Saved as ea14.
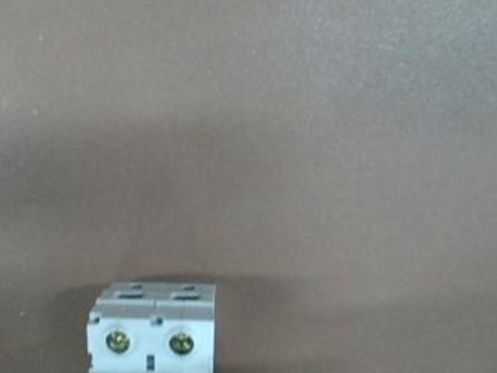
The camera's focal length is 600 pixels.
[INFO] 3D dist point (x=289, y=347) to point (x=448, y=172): 0.079 m.
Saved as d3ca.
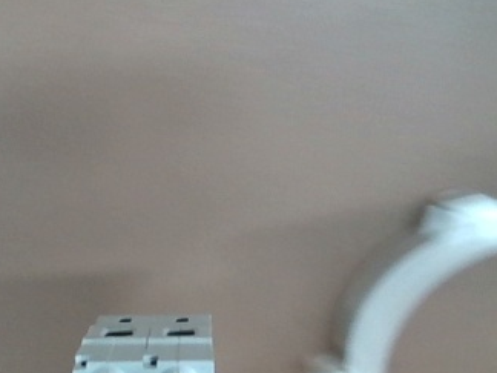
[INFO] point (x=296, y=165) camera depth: 0.252 m.
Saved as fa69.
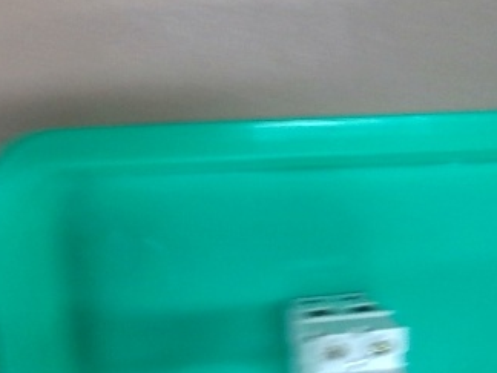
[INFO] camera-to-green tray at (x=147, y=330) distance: 0.253 m.
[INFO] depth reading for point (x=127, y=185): 0.238 m.
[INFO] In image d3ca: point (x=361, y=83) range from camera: 0.248 m.
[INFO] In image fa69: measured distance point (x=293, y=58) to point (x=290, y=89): 0.012 m.
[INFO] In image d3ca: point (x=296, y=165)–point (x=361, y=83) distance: 0.041 m.
